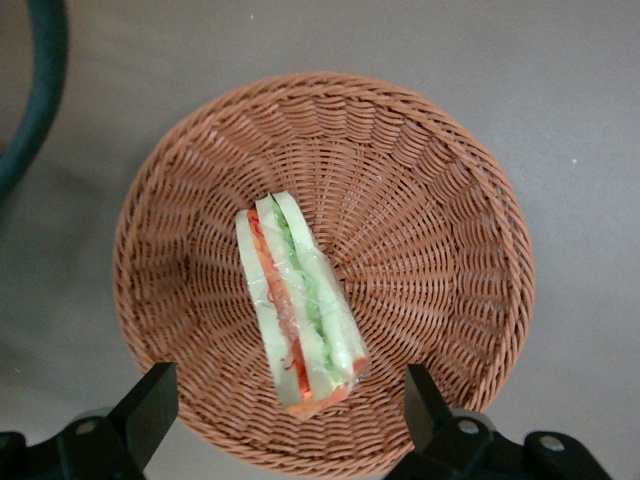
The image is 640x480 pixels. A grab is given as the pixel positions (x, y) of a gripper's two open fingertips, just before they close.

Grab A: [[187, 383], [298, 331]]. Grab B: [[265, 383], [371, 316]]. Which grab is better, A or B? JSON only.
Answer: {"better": "B", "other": "finger_hits_object"}

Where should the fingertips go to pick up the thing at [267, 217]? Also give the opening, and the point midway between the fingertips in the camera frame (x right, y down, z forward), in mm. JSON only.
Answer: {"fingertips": [[254, 382], [368, 298]], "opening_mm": 85, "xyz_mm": [-7, 56, 223]}

